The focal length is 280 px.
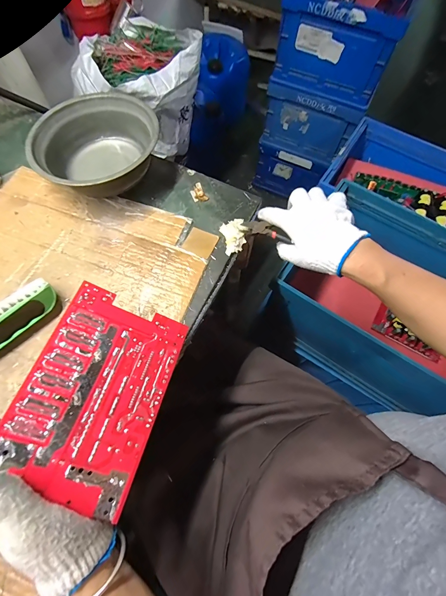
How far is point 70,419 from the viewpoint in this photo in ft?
0.86

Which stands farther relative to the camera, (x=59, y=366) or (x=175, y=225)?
(x=175, y=225)

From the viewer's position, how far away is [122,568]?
25.6 centimetres

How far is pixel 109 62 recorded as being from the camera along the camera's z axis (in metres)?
0.70

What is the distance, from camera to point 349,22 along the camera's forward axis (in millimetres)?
776

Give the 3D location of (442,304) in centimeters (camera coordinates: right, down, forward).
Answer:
(24.6, 0.8, 31.2)

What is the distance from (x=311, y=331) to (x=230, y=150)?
1.21 m

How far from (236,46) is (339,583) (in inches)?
69.16

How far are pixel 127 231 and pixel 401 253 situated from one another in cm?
72.0

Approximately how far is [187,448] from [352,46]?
1.15 metres

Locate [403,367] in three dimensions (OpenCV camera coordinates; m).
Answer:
(0.367, 0.141, 0.563)

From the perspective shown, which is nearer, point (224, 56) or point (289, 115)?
point (289, 115)

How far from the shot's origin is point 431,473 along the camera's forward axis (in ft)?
0.57

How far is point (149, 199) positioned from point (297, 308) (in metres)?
0.39

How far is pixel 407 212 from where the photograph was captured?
68.2cm

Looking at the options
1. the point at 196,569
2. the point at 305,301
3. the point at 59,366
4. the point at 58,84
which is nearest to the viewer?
the point at 59,366

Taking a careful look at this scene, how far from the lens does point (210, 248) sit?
1.369 ft

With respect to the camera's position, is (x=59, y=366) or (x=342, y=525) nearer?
(x=342, y=525)

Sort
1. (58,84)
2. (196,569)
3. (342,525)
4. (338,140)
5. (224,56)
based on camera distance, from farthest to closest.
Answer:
(224,56)
(338,140)
(58,84)
(196,569)
(342,525)

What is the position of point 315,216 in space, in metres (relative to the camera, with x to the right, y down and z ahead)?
(0.123, -0.109, 0.372)

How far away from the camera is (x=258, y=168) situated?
1.38 metres

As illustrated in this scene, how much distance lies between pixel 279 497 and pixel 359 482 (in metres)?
0.06

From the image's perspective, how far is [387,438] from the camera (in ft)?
0.73
